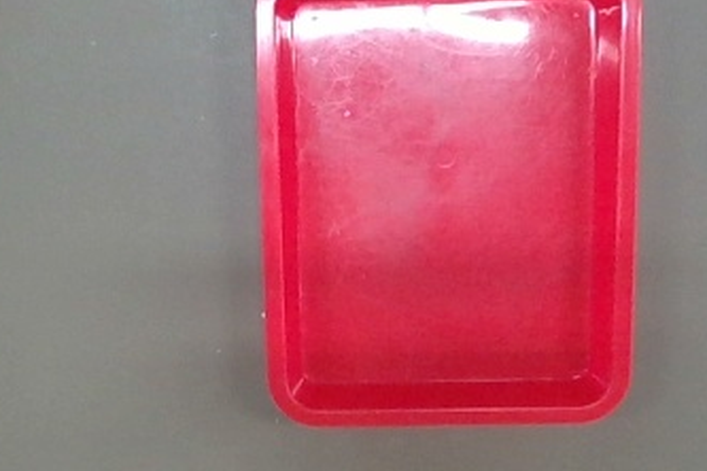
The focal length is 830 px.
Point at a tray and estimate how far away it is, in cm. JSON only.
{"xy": [449, 119], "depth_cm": 59.7}
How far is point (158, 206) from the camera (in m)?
0.614
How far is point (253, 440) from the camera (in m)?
0.638
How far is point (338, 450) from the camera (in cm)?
63.8
